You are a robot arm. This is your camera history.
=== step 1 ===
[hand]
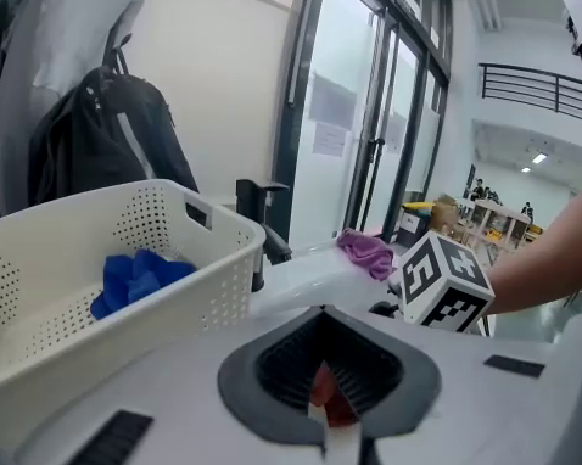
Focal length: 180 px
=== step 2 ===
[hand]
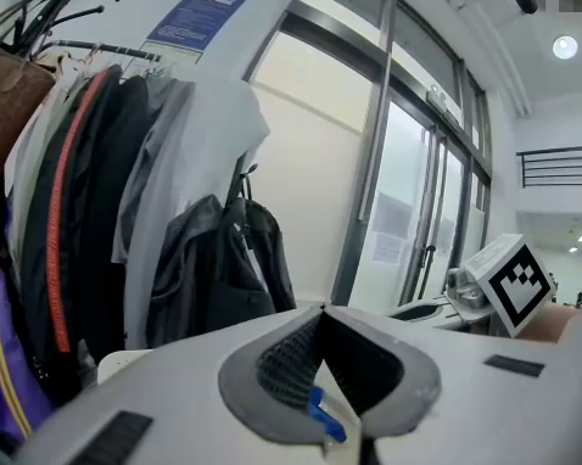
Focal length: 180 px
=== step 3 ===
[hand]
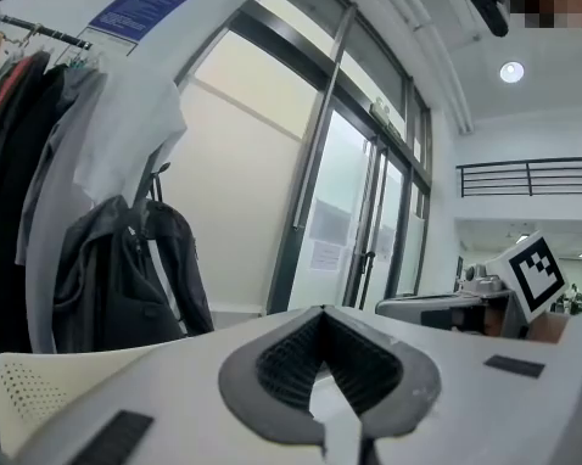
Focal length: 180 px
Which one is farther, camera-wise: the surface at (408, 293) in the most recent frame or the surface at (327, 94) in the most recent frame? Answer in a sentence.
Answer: Checking the surface at (408, 293) in the most recent frame against the surface at (327, 94) in the most recent frame, the farther from the camera turns out to be the surface at (408, 293) in the most recent frame.
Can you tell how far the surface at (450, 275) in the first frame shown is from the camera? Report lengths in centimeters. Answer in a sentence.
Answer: Looking through the camera, the surface at (450, 275) in the first frame shown is about 10.8 centimeters away.
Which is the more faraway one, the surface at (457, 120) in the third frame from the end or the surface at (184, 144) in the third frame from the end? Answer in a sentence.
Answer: Of the surface at (457, 120) in the third frame from the end and the surface at (184, 144) in the third frame from the end, the one sitting further away is the surface at (457, 120) in the third frame from the end.
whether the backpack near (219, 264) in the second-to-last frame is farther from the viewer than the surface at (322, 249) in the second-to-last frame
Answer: No
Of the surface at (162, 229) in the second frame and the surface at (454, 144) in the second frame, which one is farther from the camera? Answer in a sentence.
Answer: Of the surface at (454, 144) in the second frame and the surface at (162, 229) in the second frame, the more remote from the camera is the surface at (454, 144) in the second frame.
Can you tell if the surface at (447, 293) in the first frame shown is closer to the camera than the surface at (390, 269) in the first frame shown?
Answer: Yes
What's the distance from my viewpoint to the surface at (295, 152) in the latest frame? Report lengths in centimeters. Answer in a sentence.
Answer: From the lens, the surface at (295, 152) in the latest frame is about 123.9 centimeters away.
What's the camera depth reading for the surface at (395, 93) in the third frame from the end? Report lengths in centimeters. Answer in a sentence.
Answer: Measured from the camera, the surface at (395, 93) in the third frame from the end is 129.1 centimeters away.
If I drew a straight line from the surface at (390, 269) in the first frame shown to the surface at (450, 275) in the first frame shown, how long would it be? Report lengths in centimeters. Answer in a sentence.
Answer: Measured in 3D, the distance from the surface at (390, 269) in the first frame shown to the surface at (450, 275) in the first frame shown is 26.6 centimeters.
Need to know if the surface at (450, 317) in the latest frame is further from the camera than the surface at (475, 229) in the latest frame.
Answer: No
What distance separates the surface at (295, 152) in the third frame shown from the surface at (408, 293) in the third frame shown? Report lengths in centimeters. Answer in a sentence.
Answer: Taking depth into account, the surface at (295, 152) in the third frame shown and the surface at (408, 293) in the third frame shown are 270.1 centimeters apart.
